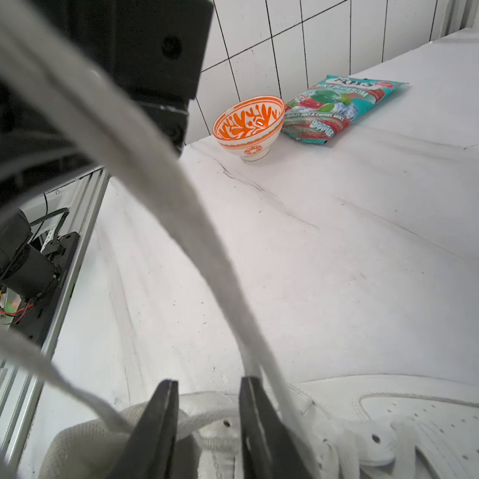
Which way should you move, and how far in each direction, so you point directly at the teal snack packet?
a. left by 176 mm, up by 73 mm b. left by 176 mm, down by 73 mm c. right by 176 mm, down by 73 mm d. right by 176 mm, up by 73 mm
d. right by 176 mm, up by 73 mm
How much distance separates the camera from the teal snack packet?
a. 719 mm b. 403 mm
b. 403 mm
